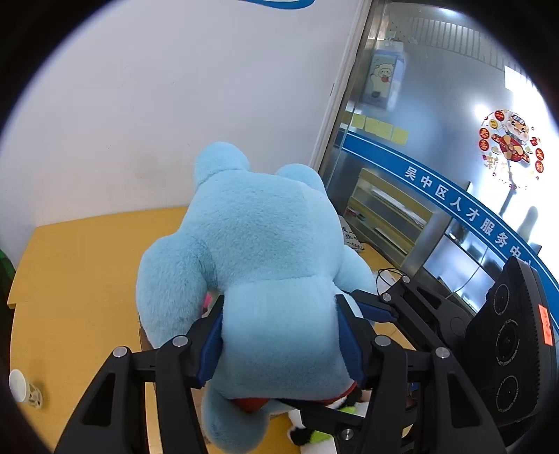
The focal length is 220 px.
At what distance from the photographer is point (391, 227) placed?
30.87 inches

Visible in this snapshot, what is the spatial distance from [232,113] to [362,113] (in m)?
0.553

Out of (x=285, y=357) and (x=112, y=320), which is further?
(x=112, y=320)

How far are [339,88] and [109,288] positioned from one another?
1.071 metres

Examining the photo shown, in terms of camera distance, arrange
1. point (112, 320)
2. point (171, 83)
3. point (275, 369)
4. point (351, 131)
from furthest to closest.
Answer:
point (351, 131), point (171, 83), point (112, 320), point (275, 369)

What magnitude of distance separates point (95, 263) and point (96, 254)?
3.9 cm

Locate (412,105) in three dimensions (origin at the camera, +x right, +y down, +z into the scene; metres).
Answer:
(0.515, -0.503, 0.574)

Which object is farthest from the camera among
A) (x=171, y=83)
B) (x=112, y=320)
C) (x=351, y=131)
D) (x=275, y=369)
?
(x=351, y=131)

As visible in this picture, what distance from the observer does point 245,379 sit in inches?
3.59

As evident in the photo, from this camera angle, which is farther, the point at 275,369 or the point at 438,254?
the point at 438,254

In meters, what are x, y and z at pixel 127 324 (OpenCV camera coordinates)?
(-0.317, 0.184, 0.347)

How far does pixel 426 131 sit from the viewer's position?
0.566m

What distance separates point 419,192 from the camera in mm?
658

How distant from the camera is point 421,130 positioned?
581 mm

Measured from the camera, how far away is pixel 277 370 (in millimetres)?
91

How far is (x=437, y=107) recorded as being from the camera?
1.628ft

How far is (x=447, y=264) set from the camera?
0.587 metres

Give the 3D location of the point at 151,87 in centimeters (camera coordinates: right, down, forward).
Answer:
(-37.5, -45.3, 44.0)

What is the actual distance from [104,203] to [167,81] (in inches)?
18.21

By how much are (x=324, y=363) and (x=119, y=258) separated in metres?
0.602

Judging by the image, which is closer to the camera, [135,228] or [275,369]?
[275,369]

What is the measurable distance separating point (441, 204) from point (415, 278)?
1.004 feet

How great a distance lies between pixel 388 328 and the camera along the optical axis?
0.541 meters
